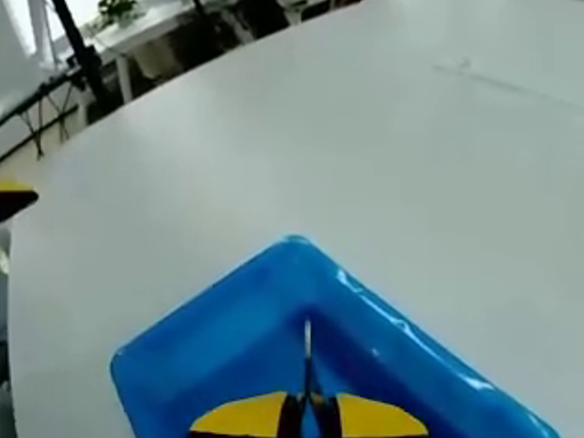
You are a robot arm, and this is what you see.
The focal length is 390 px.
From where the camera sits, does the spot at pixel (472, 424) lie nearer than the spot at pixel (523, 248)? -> yes
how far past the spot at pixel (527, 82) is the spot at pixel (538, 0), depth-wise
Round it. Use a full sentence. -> The range offset of the spot at pixel (538, 0) beyond the spot at pixel (527, 82) is 26 centimeters.
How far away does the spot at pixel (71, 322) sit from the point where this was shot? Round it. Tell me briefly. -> The depth of the spot at pixel (71, 322) is 28 centimeters.
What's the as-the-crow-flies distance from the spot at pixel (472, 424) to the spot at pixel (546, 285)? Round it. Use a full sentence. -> A straight line from the spot at pixel (472, 424) to the spot at pixel (546, 285) would be 11 centimeters long.
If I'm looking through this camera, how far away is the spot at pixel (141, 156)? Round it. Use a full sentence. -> In camera coordinates, the spot at pixel (141, 156) has a depth of 47 centimeters.
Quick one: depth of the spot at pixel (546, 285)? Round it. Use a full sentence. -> The camera sees the spot at pixel (546, 285) at a depth of 20 centimeters.
